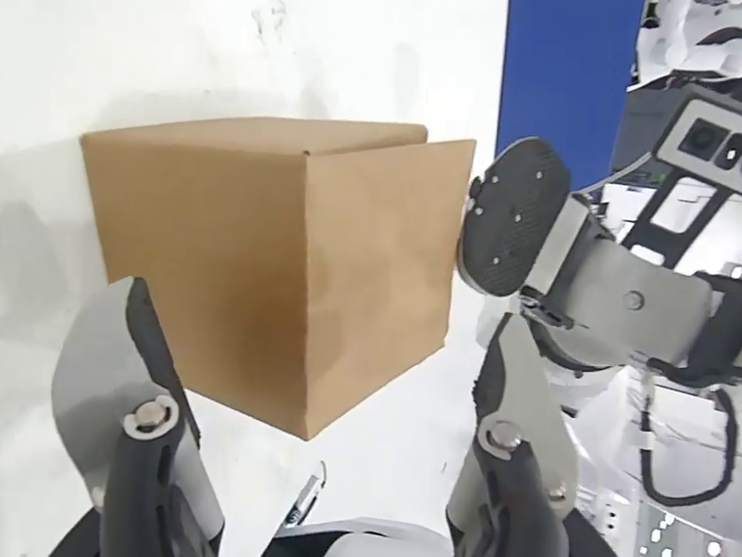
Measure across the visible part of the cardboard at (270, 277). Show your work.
Actual size ≈ 12.1 cm
Edges: (107, 270), (450, 285)
Size in the image = √((450 − 107)² + (285 − 270)²) = 343 px
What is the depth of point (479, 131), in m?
0.499
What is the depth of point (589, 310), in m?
0.200
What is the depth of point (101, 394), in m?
0.088
